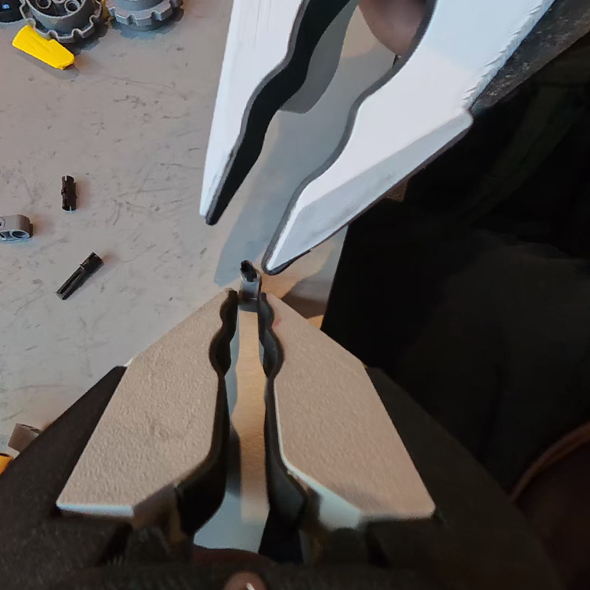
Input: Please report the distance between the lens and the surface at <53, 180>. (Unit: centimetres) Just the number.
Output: 17.1
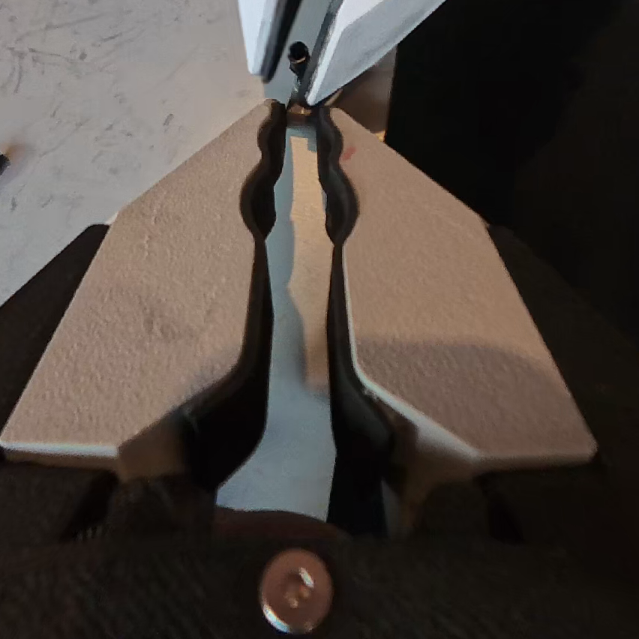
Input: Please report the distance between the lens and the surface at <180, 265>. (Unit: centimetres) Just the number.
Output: 8.8
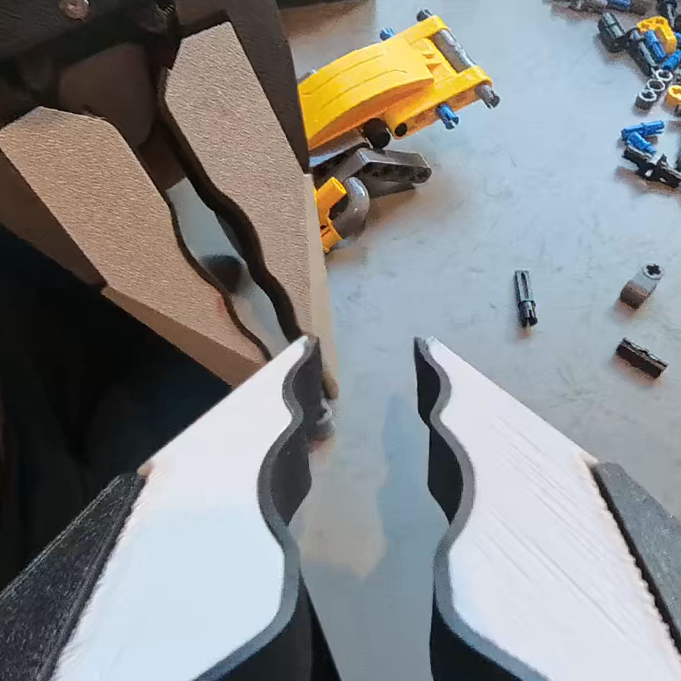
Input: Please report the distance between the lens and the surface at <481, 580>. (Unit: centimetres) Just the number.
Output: 7.3
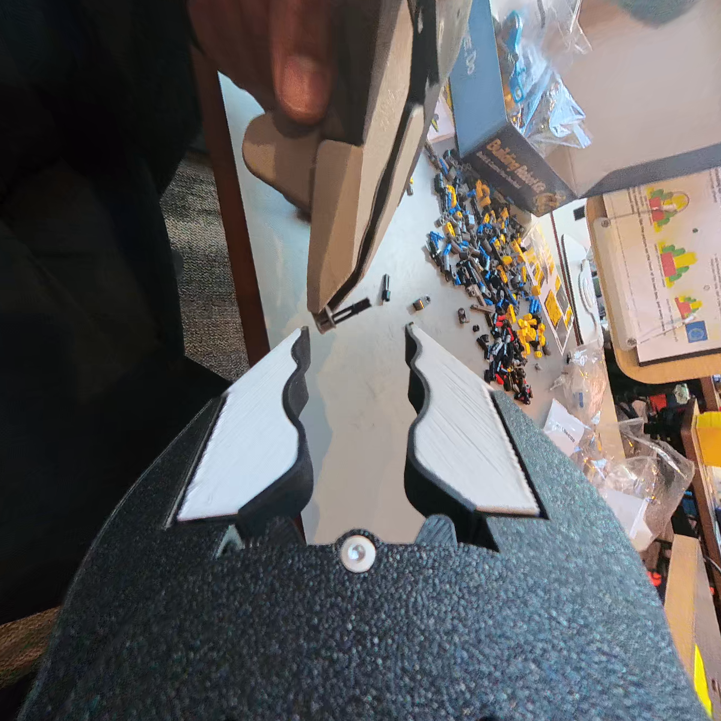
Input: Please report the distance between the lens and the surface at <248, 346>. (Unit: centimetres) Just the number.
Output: 18.7
